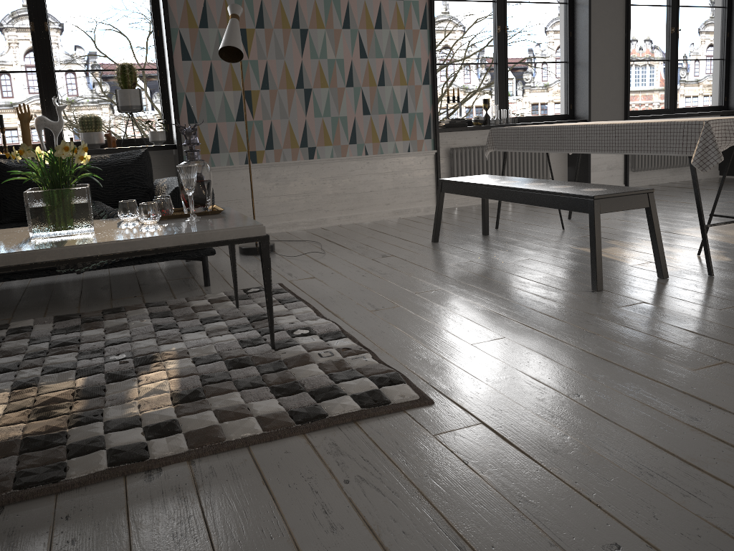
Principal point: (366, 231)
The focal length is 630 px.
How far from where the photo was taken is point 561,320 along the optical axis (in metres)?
2.66

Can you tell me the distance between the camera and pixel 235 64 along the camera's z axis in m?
5.12

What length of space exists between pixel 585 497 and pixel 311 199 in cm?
430

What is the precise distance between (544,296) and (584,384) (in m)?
1.03

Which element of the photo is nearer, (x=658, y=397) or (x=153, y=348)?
(x=658, y=397)

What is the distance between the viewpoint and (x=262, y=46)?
519 cm

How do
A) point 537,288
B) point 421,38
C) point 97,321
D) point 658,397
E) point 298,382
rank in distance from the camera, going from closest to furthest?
point 658,397 → point 298,382 → point 97,321 → point 537,288 → point 421,38

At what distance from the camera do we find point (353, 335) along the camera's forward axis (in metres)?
2.62

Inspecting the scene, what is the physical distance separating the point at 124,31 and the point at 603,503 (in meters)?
35.8

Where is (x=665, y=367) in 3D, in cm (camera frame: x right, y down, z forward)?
(99, 45, 211)

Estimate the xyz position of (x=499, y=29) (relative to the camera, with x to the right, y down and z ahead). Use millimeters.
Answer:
(1294, -1985, 6204)

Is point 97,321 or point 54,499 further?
point 97,321

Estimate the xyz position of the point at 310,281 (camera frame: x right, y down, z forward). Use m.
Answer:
(-0.32, 0.28, 3.60)

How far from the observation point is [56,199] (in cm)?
233

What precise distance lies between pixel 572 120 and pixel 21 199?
523 cm

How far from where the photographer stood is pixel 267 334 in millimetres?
2627

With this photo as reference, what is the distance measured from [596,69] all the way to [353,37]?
2.69 metres

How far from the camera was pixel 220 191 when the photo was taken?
5.20 m

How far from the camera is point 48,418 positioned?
1.95 meters

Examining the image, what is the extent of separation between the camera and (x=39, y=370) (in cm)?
237

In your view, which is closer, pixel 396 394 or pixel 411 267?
pixel 396 394

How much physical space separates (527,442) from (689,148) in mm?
2179

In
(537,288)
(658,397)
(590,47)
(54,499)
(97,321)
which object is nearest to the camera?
(54,499)
